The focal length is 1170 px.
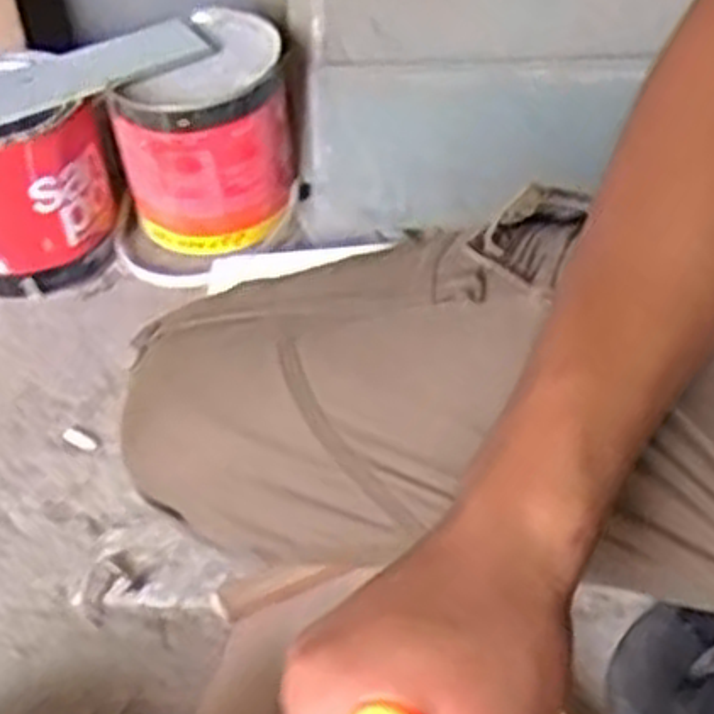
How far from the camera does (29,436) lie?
918 millimetres

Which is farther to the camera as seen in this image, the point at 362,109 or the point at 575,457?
the point at 362,109

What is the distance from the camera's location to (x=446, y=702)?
0.33 meters

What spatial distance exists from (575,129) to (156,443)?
0.61 metres

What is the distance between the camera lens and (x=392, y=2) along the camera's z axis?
1.03m

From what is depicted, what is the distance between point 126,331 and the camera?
3.258ft

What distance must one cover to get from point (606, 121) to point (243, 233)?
33.6cm

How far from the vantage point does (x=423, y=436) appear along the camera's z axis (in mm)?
512

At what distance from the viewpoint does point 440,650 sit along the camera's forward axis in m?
0.34

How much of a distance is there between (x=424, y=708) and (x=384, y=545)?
20.4 centimetres

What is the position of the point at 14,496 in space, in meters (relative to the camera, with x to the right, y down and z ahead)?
(-0.252, 0.102, 0.853)

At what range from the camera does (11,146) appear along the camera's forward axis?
929mm

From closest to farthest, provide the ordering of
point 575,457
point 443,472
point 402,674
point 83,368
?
point 402,674 → point 575,457 → point 443,472 → point 83,368

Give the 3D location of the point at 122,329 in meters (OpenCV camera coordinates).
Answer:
(-0.199, -0.023, 0.992)

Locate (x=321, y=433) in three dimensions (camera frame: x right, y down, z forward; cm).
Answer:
(-1.6, 3.5, 53.0)

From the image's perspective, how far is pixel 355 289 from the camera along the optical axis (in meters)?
0.54

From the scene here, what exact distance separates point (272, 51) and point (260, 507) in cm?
59.3

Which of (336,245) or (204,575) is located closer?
(204,575)

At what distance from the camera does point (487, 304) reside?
52.3cm

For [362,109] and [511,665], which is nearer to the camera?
[511,665]

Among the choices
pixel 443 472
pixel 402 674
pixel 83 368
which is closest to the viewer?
pixel 402 674

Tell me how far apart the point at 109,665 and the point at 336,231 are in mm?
455

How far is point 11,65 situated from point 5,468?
367 millimetres
